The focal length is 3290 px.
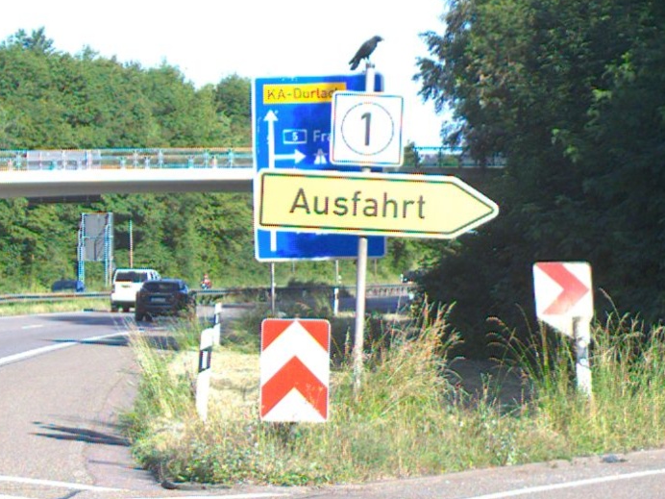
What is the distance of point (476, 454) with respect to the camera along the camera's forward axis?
25.7 metres

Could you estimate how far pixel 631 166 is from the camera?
59958 mm

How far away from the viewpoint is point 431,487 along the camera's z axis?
24.1m

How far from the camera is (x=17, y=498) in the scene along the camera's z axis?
22289 millimetres

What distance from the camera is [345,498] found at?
897 inches

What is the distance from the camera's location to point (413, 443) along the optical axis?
24.6 m

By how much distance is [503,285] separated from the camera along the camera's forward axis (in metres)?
70.4

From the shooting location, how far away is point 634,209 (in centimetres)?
5554
